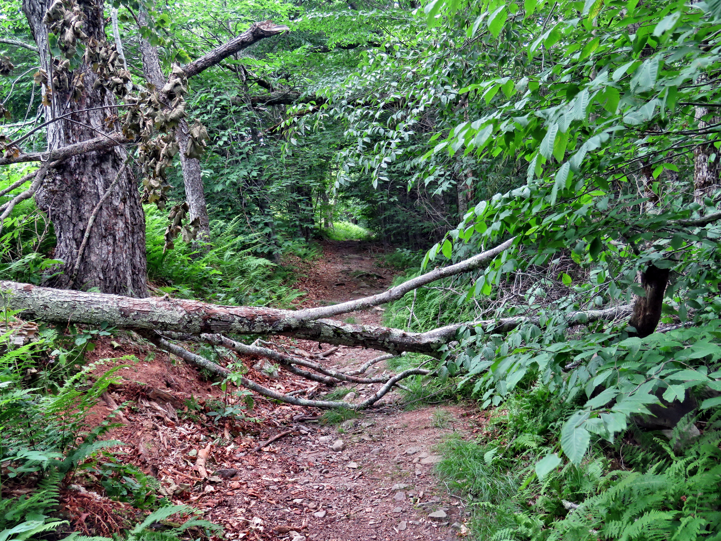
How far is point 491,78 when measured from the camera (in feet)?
13.0

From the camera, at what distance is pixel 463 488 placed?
3.41m

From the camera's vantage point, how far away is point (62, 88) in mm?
4367

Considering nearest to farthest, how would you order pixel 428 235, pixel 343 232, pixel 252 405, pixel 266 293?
pixel 252 405, pixel 266 293, pixel 428 235, pixel 343 232

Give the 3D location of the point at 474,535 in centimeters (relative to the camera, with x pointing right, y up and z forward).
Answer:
(78, -181, 292)

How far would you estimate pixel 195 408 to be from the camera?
4.40m

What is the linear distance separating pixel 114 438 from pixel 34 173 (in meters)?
2.88

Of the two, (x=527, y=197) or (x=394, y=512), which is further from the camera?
(x=394, y=512)

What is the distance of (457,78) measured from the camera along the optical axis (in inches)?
175

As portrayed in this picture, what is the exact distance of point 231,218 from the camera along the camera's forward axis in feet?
35.2

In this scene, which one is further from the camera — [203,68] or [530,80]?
[203,68]

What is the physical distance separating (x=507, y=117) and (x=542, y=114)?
0.30 metres

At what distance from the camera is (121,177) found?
4.84m

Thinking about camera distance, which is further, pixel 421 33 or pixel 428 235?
pixel 428 235

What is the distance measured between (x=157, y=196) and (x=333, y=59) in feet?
33.9

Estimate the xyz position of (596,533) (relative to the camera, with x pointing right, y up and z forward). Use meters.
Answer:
(1.33, -1.48, 2.41)

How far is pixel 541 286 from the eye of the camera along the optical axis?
4074 mm

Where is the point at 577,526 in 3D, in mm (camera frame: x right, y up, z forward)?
(1245, -1470, 2449)

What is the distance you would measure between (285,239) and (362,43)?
18.5 ft

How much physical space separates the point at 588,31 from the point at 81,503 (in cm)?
394

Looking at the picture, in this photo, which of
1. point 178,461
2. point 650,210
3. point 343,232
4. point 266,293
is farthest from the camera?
point 343,232

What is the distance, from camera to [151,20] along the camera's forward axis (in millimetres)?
4516

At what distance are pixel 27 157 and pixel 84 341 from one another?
5.64 feet
